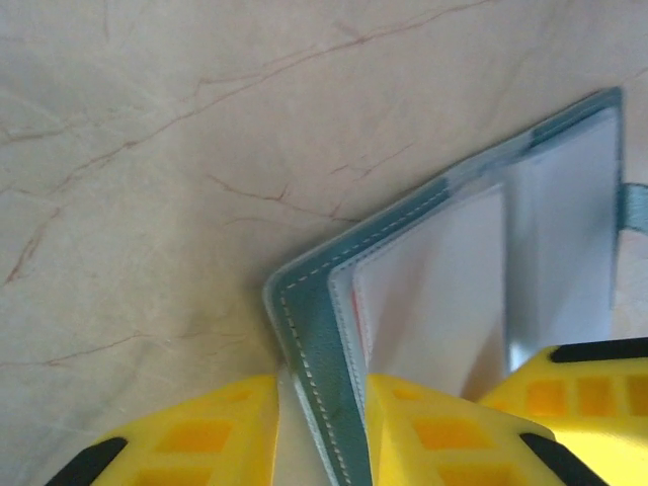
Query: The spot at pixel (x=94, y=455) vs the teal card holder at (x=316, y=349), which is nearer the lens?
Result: spot at pixel (x=94, y=455)
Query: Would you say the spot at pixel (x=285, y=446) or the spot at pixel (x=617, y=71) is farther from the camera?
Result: spot at pixel (x=617, y=71)
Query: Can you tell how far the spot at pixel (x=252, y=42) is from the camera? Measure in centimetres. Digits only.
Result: 7.5
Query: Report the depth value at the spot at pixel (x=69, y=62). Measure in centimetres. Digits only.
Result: 6.1
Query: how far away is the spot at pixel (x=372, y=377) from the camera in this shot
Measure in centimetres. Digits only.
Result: 8.6
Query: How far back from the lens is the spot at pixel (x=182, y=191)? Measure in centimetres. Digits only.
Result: 7.4
